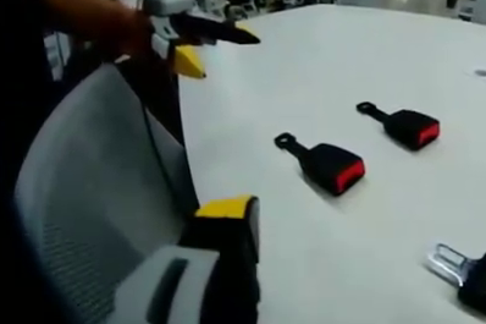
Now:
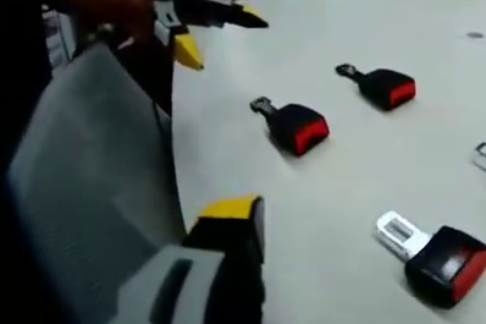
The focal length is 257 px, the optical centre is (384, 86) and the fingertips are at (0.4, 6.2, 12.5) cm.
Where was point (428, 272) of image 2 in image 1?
[479, 291]
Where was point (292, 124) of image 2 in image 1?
[330, 165]
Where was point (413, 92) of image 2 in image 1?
[437, 132]
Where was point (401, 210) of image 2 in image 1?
[446, 243]
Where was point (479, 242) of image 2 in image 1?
out of view
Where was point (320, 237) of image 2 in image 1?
[373, 270]
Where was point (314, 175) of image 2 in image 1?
[355, 213]
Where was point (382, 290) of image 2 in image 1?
[438, 310]
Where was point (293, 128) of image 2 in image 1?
[333, 170]
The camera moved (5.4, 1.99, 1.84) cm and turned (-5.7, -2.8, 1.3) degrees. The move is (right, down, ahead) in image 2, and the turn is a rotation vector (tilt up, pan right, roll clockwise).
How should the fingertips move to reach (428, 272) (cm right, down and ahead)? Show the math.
Match in image 1: (479, 291)
Lens distortion: too large to triangulate
Depth by eye ~ 12.7 cm
Right of the camera ~ 2.7 cm
Down from the camera ~ 11.5 cm
Offset = (right, down, depth) - fingertips = (2.7, 11.5, 12.7) - (0.4, 6.2, 12.5) = (2.3, 5.3, 0.2) cm
Between the fingers? no
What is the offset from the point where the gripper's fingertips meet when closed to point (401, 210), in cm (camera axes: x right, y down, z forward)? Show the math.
Match in image 1: (446, 243)
Lens distortion: too large to triangulate
Depth by eye ~ 20.0 cm
Right of the camera ~ 1.4 cm
Down from the camera ~ 10.5 cm
Offset = (right, down, depth) - fingertips = (1.4, 10.5, 20.0) - (0.4, 6.2, 12.5) = (1.0, 4.3, 7.5) cm
Between the fingers? no
